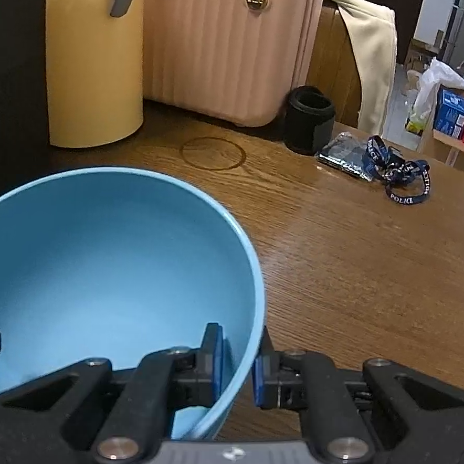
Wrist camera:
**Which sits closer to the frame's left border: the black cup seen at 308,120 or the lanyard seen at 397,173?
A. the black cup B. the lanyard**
A

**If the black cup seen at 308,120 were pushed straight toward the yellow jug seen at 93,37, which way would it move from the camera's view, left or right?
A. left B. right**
A

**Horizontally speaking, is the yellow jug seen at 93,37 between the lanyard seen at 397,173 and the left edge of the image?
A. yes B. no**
A

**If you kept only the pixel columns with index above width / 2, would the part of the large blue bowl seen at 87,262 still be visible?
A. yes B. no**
B

